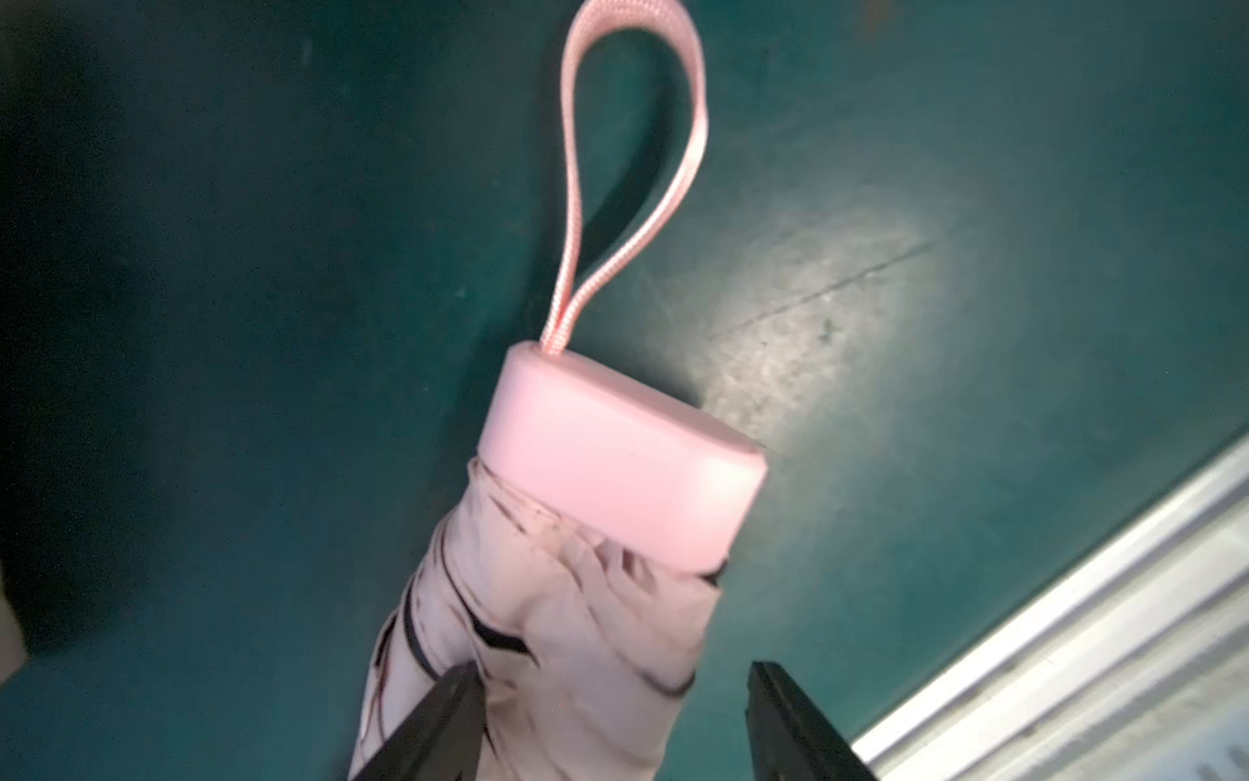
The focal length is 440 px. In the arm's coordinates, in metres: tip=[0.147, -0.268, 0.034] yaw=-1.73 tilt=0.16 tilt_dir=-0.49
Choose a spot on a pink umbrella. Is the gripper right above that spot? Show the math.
Pink umbrella: at (574, 609)
Going straight down, the gripper lands at: (616, 673)
Offset right in the image ≈ -0.009 m
Offset up in the image ≈ 0.018 m
Image right, in the arm's axes = (cos(yaw), sin(yaw)) = (cos(-1.73), sin(-1.73)) = (-0.159, -0.987)
Image up, in the arm's axes = (-sin(yaw), cos(yaw)) = (0.987, -0.159)
Move = offset right * image right + offset up * image up = -0.009 * (-0.159, -0.987) + 0.018 * (0.987, -0.159) = (0.019, 0.006) m
Target = tip + move = (0.147, -0.268) + (0.019, 0.006) = (0.166, -0.262) m
Length of the move = sqrt(0.019^2 + 0.006^2) = 0.01992 m
Lined up (within 0.02 m)? 0.01992 < 0.02, so yes
